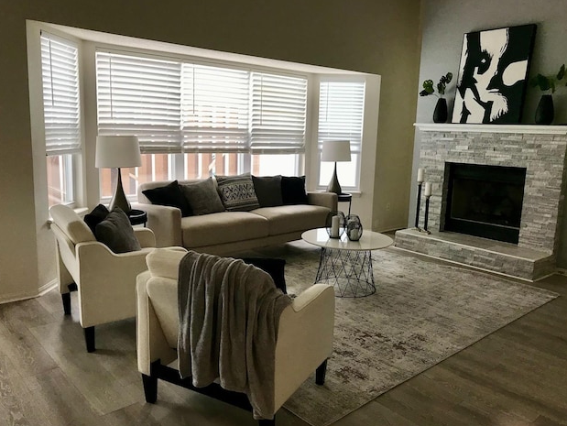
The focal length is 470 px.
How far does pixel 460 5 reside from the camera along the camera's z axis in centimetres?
588

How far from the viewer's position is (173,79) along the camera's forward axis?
17.7ft

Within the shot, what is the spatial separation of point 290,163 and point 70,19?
359 centimetres

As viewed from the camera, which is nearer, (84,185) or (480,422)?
(480,422)

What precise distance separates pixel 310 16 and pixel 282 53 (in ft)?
2.00

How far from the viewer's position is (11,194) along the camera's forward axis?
12.3ft

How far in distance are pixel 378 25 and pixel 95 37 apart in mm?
3643

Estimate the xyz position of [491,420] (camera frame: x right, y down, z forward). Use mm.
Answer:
(1082, 1081, 2459)

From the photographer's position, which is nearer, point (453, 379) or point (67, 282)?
point (453, 379)

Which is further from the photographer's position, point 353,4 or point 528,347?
point 353,4

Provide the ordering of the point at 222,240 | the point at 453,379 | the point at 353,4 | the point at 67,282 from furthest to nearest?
the point at 353,4, the point at 222,240, the point at 67,282, the point at 453,379

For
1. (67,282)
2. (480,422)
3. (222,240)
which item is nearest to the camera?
(480,422)

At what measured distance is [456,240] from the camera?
18.4 feet

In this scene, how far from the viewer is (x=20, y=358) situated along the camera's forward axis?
296 cm

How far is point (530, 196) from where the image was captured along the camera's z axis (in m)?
5.19

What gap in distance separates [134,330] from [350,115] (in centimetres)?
453

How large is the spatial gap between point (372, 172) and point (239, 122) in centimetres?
202

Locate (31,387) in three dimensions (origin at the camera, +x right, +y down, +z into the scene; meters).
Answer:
(-1.40, 0.97, 2.65)

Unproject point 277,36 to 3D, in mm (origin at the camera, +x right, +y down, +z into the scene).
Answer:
(-72, -1987, 5307)

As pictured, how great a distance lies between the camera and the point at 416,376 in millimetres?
2888

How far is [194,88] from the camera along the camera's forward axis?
559 centimetres

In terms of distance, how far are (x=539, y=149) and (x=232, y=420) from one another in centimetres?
438

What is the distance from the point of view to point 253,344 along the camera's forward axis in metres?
2.08
